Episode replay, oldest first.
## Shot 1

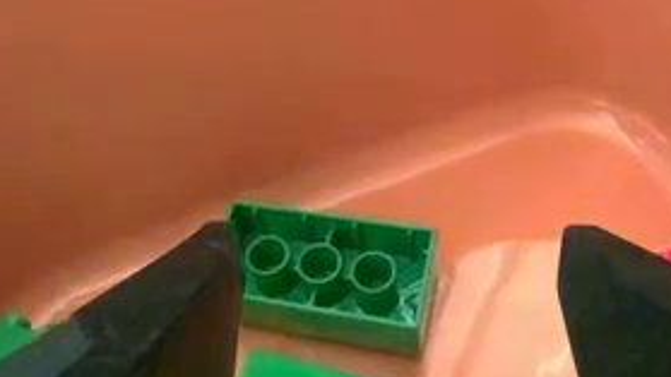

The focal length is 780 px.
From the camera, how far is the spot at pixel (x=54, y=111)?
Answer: 213 millimetres.
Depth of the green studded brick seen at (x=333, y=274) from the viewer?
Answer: 230 millimetres.
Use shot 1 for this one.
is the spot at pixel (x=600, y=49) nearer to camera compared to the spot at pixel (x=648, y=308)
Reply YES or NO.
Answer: NO.
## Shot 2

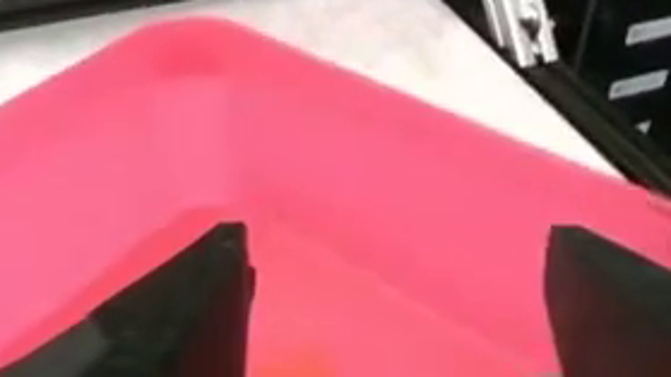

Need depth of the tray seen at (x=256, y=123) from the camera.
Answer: 249 millimetres.
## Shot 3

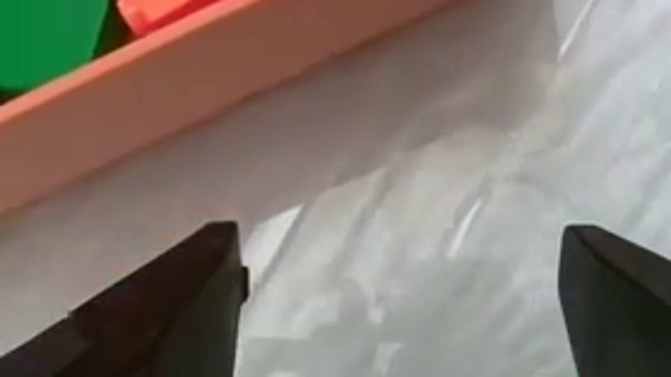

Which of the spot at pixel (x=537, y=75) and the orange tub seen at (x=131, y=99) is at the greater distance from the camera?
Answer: The spot at pixel (x=537, y=75).
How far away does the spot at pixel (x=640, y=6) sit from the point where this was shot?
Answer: 182 millimetres.
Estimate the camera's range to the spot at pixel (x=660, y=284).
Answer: 86 millimetres.
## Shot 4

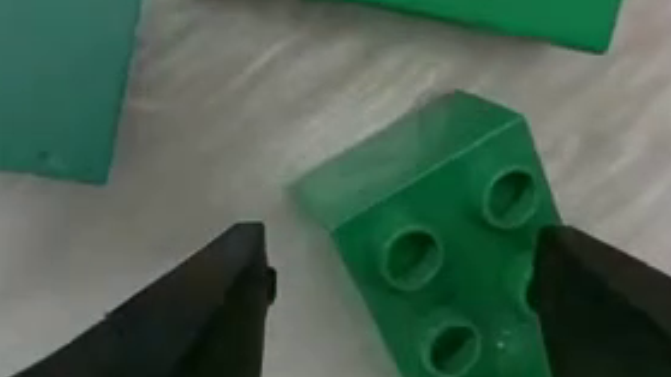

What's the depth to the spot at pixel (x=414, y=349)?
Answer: 115 millimetres.
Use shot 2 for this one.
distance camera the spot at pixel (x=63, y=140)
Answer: 216 millimetres.
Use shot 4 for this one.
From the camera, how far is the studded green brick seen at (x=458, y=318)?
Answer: 114 millimetres.
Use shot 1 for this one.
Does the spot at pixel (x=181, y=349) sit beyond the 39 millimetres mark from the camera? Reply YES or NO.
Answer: YES.
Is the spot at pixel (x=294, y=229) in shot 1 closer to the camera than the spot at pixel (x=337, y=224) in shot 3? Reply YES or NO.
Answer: NO.
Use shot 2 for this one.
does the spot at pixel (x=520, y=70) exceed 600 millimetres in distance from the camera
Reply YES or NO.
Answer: NO.
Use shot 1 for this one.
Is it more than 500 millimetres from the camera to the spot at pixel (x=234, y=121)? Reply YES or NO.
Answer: NO.
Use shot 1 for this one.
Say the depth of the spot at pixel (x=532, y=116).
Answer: 272 millimetres.
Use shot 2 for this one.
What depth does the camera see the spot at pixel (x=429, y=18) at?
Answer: 372 millimetres.
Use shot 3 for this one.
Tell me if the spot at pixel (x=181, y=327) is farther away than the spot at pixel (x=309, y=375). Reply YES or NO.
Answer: NO.
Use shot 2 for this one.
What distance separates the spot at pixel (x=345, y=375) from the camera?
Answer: 219 millimetres.
